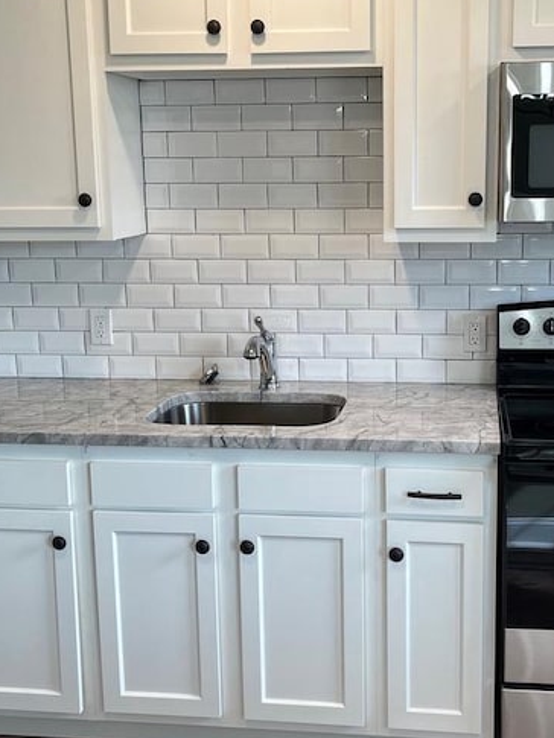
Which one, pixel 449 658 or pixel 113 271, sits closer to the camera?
pixel 449 658

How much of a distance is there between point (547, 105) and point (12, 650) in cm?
204

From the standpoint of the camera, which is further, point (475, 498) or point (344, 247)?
point (344, 247)

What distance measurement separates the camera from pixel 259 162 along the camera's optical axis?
2843 millimetres

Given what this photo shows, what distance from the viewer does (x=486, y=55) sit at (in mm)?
2356

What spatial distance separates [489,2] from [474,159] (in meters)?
0.40

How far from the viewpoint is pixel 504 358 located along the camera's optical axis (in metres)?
2.75

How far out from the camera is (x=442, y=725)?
2.42m

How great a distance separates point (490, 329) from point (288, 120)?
885 millimetres

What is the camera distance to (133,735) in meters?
2.67

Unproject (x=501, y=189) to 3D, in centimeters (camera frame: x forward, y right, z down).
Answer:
(236, 59, -47)

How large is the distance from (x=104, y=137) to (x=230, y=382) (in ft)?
2.75

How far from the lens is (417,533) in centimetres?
233

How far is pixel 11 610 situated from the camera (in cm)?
262

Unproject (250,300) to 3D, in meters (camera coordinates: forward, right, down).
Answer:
(2.94, -0.08, -0.22)

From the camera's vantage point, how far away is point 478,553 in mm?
2307

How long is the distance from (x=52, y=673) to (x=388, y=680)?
3.04 feet

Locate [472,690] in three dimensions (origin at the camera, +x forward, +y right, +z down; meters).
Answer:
(2.39, 0.51, 0.83)

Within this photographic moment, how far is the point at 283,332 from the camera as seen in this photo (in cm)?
293

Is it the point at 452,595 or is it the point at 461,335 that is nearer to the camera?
the point at 452,595

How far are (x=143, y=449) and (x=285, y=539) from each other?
1.42 feet
